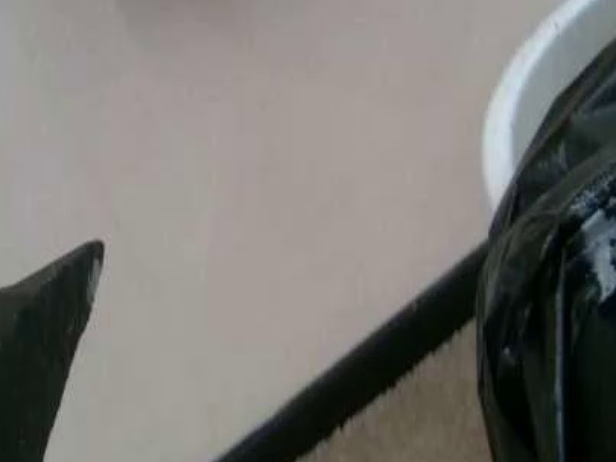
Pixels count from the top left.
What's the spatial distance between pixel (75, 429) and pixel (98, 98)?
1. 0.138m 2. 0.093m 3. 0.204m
3
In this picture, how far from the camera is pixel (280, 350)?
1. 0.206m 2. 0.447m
2
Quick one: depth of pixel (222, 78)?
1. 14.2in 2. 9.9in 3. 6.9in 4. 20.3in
1
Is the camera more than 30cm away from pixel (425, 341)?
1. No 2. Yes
2
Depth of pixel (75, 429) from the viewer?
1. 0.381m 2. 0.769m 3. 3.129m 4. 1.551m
1
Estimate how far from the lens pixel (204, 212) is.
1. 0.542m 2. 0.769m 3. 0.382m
3
